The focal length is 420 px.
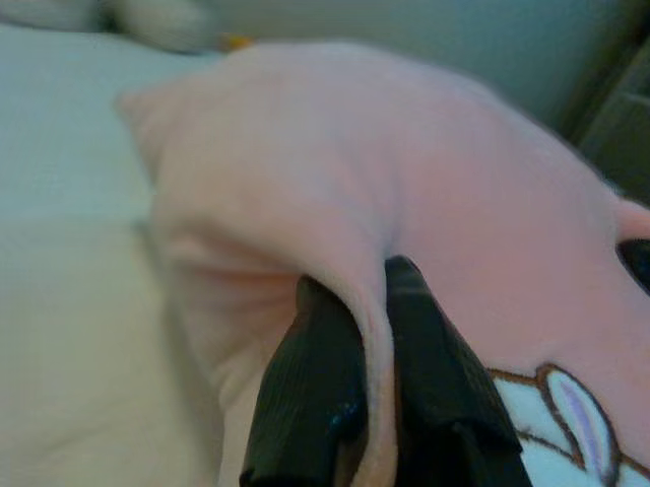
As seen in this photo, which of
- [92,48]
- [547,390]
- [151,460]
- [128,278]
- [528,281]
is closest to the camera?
[547,390]

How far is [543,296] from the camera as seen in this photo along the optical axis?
122 millimetres

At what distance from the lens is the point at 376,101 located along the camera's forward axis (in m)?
0.145

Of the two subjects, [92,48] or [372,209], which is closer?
[372,209]

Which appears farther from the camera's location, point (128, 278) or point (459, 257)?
point (128, 278)

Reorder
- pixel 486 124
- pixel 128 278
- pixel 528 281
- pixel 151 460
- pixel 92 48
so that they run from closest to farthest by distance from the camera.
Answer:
1. pixel 528 281
2. pixel 486 124
3. pixel 151 460
4. pixel 128 278
5. pixel 92 48

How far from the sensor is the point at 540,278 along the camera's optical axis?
4.97 inches

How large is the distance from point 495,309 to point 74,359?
253mm

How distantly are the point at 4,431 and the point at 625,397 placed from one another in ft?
0.903

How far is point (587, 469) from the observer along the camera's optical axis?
0.088 meters

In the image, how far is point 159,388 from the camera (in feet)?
0.822

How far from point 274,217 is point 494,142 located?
105 mm

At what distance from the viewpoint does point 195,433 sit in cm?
23.4

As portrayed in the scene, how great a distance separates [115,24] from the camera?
929mm

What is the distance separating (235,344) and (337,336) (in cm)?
6.9

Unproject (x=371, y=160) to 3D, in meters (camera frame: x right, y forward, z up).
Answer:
(0.012, 0.117, 0.024)

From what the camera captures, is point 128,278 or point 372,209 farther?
point 128,278

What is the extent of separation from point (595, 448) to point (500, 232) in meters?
0.062

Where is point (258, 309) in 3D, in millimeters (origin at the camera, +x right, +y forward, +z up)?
(-19, 111, -18)

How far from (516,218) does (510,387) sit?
0.061m

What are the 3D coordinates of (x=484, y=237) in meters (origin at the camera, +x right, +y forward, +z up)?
(0.048, 0.125, 0.002)

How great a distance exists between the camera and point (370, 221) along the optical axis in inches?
3.60

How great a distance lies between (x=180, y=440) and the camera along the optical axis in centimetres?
22.9
